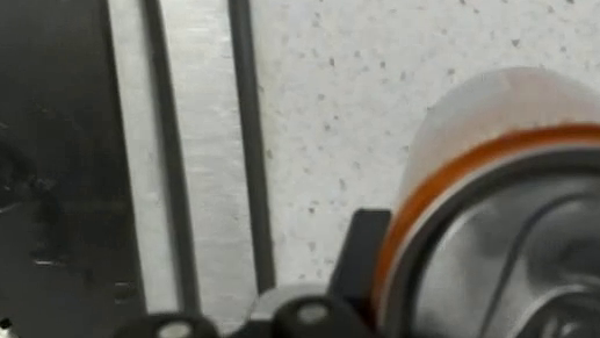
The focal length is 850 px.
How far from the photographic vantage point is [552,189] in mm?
113

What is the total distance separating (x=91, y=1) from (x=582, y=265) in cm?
35.8

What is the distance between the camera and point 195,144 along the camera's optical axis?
11.72 inches

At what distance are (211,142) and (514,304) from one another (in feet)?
0.631

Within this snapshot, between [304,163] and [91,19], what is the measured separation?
0.610 ft

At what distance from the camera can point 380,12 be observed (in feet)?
0.910

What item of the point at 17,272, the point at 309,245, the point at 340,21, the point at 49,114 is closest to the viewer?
the point at 340,21

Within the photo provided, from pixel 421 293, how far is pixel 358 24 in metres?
0.173

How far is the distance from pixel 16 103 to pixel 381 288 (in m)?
0.369

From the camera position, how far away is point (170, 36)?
291 millimetres

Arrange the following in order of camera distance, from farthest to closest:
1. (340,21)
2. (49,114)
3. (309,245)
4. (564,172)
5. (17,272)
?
(17,272) → (49,114) → (309,245) → (340,21) → (564,172)

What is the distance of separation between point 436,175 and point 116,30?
201 millimetres

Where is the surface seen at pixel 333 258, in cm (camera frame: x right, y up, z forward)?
(1.2, -3.2, 30.1)

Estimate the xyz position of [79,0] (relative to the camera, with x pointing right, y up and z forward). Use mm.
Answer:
(-107, 83, 430)

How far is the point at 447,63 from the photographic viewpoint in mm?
277

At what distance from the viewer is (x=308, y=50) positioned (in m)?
0.285

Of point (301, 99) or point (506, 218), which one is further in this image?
point (301, 99)

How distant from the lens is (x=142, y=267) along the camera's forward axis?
322 millimetres

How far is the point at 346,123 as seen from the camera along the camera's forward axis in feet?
0.947

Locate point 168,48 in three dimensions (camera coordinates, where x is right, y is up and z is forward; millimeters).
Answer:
(-44, 41, 292)

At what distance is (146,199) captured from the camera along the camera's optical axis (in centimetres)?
31.1

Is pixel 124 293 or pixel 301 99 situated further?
pixel 124 293

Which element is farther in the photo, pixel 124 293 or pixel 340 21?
pixel 124 293
